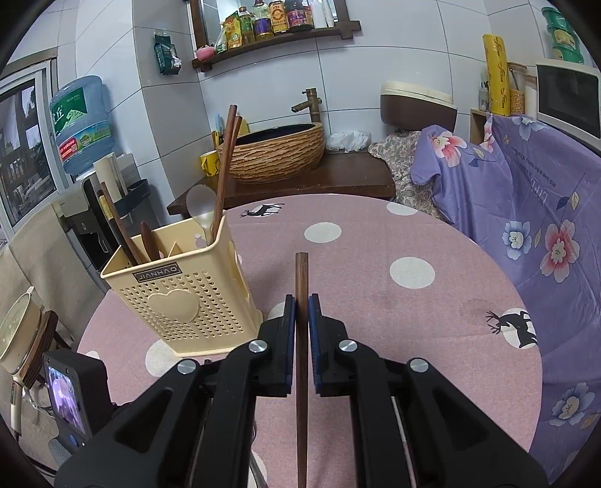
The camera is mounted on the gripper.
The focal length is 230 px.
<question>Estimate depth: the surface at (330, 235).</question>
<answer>It's roughly 42.9 centimetres from the lens.</answer>
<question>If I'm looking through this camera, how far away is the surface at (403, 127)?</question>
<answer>Its depth is about 70.0 centimetres.</answer>
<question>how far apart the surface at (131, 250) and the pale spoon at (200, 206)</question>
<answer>Best guess: 10.9 centimetres.</answer>
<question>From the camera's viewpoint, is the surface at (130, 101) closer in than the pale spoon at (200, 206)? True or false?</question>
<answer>False.</answer>
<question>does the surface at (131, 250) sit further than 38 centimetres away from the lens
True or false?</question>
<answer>False.</answer>
